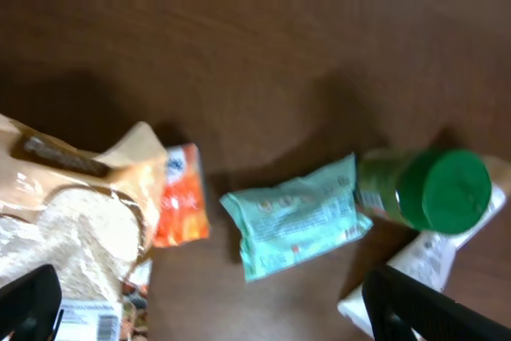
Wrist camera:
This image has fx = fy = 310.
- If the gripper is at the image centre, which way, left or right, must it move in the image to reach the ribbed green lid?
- Right
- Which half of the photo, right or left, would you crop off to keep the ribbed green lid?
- Left
